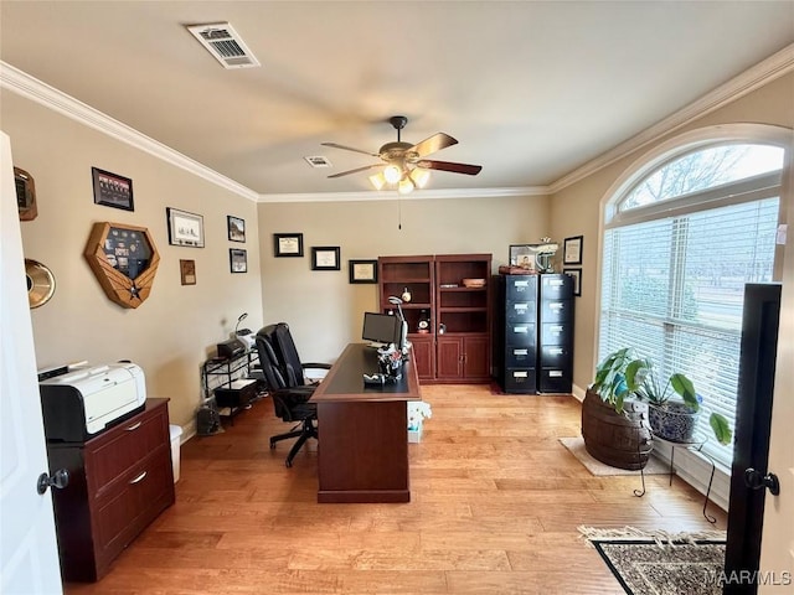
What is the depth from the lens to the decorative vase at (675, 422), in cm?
215.4
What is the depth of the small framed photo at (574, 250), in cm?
404.9
